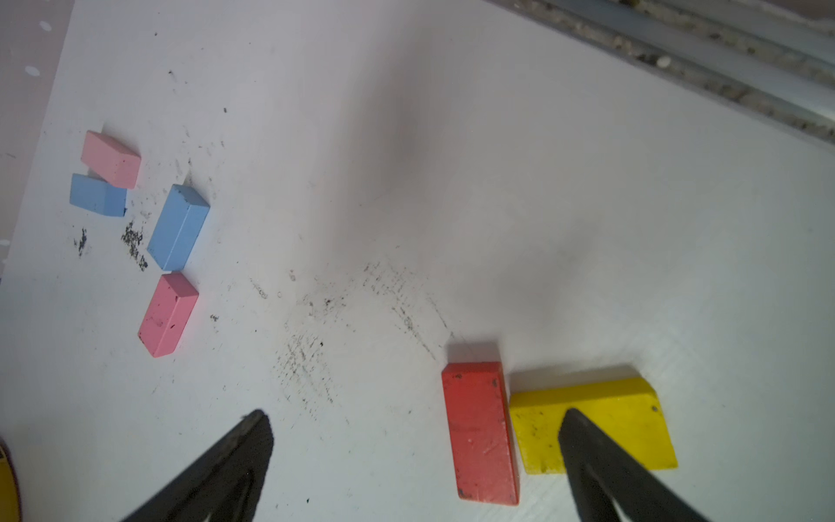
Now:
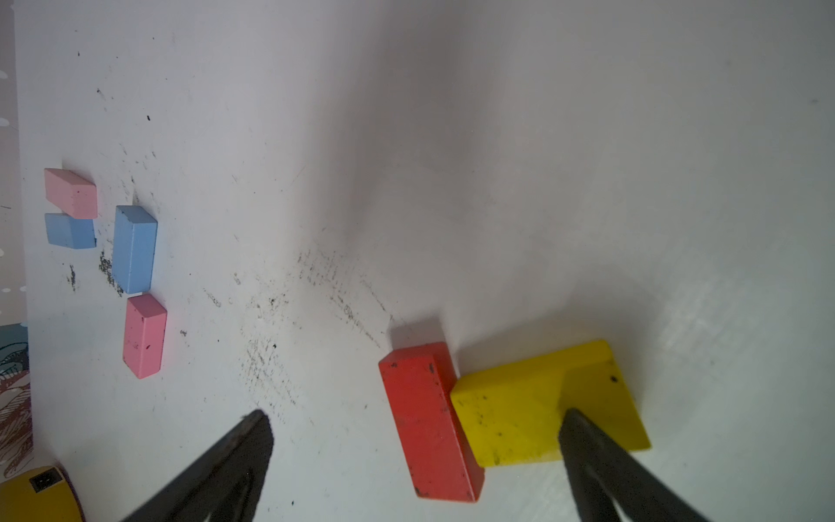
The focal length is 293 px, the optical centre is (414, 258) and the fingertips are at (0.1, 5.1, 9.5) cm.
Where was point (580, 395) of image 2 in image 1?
[625, 419]
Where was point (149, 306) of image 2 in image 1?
[182, 286]
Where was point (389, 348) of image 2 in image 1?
[445, 361]
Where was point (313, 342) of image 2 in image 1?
[365, 346]
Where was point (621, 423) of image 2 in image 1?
[654, 445]
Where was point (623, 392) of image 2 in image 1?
[660, 420]
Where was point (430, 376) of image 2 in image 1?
[492, 390]
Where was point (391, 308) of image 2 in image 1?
[453, 326]
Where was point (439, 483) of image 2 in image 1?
[485, 486]
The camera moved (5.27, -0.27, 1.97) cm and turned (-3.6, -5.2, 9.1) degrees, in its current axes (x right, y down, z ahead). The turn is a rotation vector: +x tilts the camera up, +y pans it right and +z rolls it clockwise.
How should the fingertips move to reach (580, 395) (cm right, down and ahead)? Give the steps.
Same point in image 1: (625, 419)
Lens distortion: small
With the camera's turn undone = (625, 419) rotated by (3.6, 5.2, -9.1) degrees = (684, 368)
Disparity in x = 684 − 580 = 104 px
Pixels from centre = 684 − 414 = 270 px
Depth = (focal length × move right − pixels from centre × move ahead) / disparity = (293 × 5.27 − 270 × 1.97) / 104 = (1544.11 − 531.9) / 104 = 1012.21 / 104 = 9.7 cm
Right of the camera ≈ 5.5 cm
Down from the camera ≈ 4.3 cm
From the fingertips = (right, down, depth) − fingertips = (5.5, 4.3, 9.7) − (0.1, 5.1, 9.5) = (5.4, -0.8, 0.2) cm
Would the fingertips close on that exact spot? no
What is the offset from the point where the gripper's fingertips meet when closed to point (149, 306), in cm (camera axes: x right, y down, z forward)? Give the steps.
Same point in image 1: (182, 286)
Lens distortion: small
With the camera's turn undone = (182, 286) rotated by (3.6, 5.2, -9.1) degrees = (229, 298)
Disparity in x = 229 − 149 = 80 px
Pixels from centre = 229 − 414 = -185 px
Depth = (focal length × move right − pixels from centre × move ahead) / disparity = (293 × 5.27 − (-185) × 1.97) / 80 = (1544.11 − (-364.45)) / 80 = 1908.56 / 80 = 23.9 cm
Right of the camera ≈ -21.7 cm
Down from the camera ≈ 3.7 cm
From the fingertips = (right, down, depth) − fingertips = (-21.7, 3.7, 23.9) − (0.1, 5.1, 9.5) = (-21.8, -1.4, 14.4) cm
Would the fingertips close on that exact spot? no
